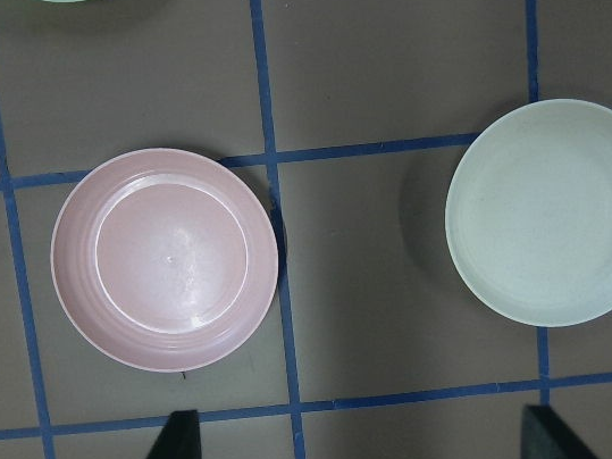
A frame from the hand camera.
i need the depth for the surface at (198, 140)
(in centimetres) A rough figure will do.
It's 48 cm away.
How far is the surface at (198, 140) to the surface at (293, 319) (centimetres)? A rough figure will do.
Around 19 cm.
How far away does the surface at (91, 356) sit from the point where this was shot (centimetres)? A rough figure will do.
That's 51 cm.
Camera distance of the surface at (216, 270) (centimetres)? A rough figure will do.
The camera is 50 cm from the surface at (216, 270).
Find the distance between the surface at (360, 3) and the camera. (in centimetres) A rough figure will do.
About 46 cm.
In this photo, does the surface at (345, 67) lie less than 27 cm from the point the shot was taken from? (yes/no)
No
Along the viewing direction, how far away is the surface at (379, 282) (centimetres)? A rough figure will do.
About 50 cm.
